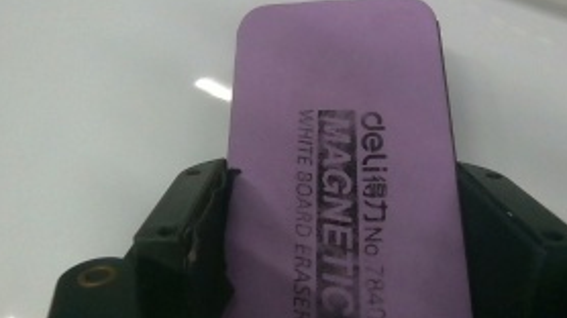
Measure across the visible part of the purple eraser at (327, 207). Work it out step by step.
Physical size ≈ 4.2 cm
Opposite edges: (231, 207), (457, 207)
Apparent size = 457 - 231 = 226 px
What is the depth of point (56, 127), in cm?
14.3
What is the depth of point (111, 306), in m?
0.057
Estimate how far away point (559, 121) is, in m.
0.125
